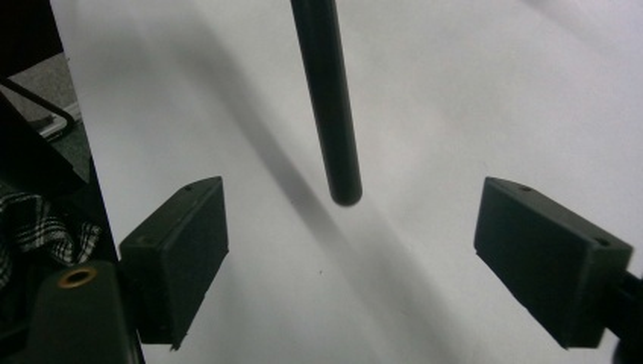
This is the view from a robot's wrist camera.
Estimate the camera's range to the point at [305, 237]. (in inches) ~6 inches.
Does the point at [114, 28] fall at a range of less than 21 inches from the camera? Yep.
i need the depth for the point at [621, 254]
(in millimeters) ~61 millimeters.
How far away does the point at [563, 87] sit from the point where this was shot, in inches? ~7 inches.
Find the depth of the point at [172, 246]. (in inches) ~3 inches.
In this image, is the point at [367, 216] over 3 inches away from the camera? Yep.
